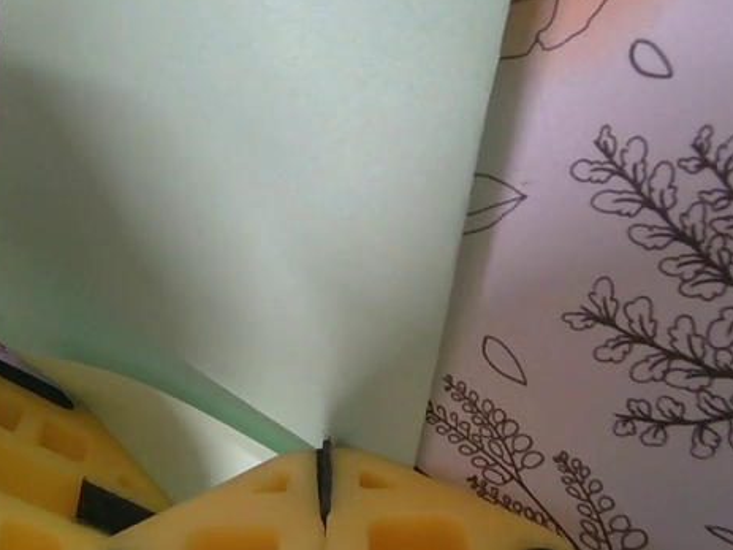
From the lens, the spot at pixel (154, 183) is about 9.9 centimeters away.
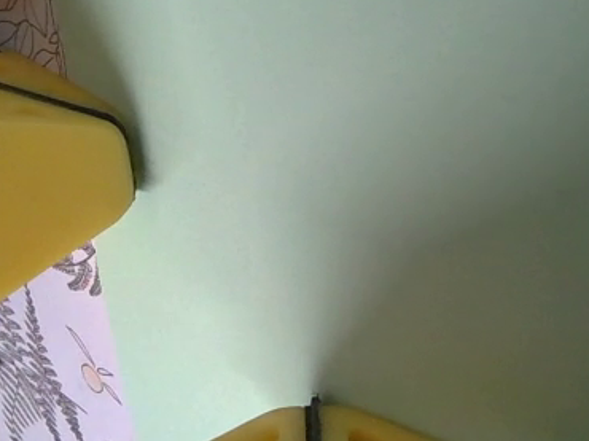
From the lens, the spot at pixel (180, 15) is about 8.4 centimeters away.
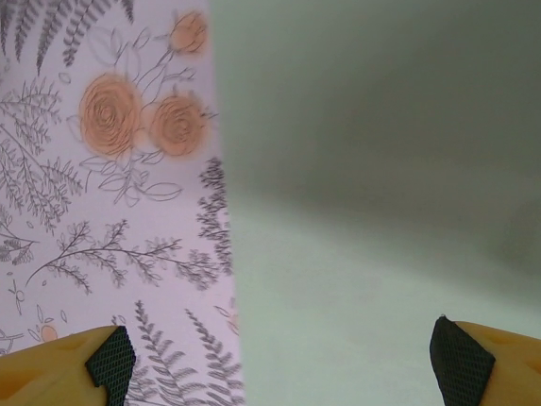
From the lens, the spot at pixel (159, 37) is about 16.6 centimeters away.
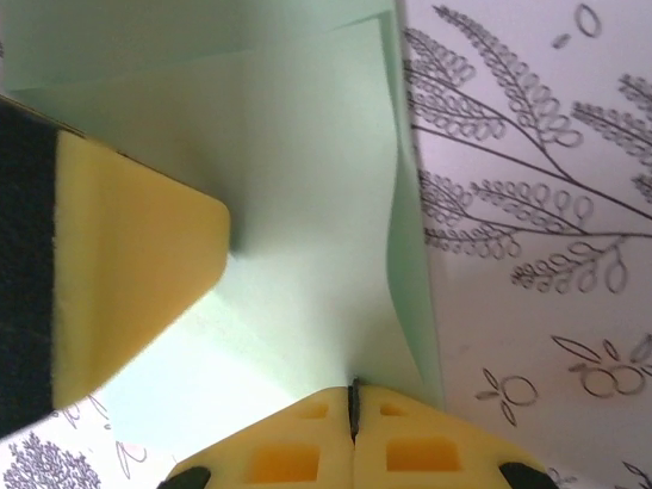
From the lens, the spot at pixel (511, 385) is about 8.0 centimeters away.
